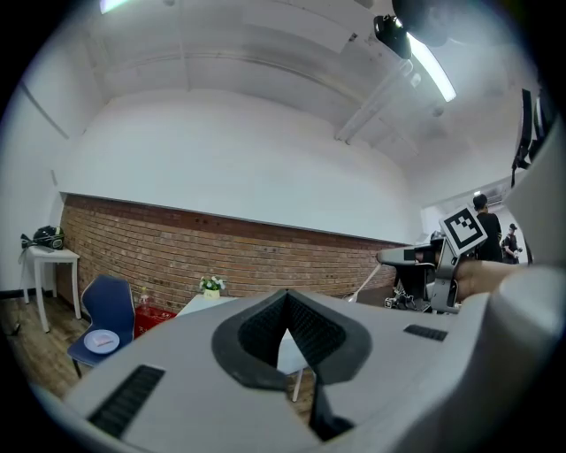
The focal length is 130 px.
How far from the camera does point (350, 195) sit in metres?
1.427

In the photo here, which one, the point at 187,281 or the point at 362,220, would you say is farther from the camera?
the point at 362,220

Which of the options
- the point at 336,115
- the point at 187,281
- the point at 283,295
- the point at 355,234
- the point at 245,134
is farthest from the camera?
the point at 336,115

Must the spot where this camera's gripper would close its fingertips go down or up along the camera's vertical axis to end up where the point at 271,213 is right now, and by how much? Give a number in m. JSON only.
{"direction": "up", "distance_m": 0.151}

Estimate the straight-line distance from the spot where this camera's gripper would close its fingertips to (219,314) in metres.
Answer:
0.064

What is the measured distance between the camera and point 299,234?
4.273 feet

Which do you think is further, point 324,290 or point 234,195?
point 324,290

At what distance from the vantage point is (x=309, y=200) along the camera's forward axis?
124.4 cm

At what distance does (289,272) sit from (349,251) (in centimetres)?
77.3

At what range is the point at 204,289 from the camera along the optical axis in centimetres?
89.8

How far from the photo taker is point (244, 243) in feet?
3.721

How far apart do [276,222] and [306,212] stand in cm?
30.3

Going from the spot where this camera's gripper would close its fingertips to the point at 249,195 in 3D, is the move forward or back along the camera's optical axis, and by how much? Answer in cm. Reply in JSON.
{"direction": "forward", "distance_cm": 96.7}

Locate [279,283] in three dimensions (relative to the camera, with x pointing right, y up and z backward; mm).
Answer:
(-30, -532, -1158)

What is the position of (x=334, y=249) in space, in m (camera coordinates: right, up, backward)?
(0.564, -0.261, -1.397)

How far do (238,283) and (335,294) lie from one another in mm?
1016

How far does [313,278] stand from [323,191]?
0.884 metres

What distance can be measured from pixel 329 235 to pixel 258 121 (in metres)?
1.484

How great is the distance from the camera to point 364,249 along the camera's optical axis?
5.044 ft

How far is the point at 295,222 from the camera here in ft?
3.809

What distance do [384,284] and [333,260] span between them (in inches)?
40.56

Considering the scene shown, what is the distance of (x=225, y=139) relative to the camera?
109.6 cm

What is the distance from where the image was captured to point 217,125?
1.092 m

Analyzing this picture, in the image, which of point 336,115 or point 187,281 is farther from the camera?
point 336,115

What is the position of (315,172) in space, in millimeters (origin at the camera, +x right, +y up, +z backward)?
(336, 549, -1326)

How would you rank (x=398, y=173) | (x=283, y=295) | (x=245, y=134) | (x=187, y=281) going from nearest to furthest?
(x=283, y=295), (x=187, y=281), (x=245, y=134), (x=398, y=173)

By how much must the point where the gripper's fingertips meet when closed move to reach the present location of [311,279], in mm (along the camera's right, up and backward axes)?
(275, -482, -1145)
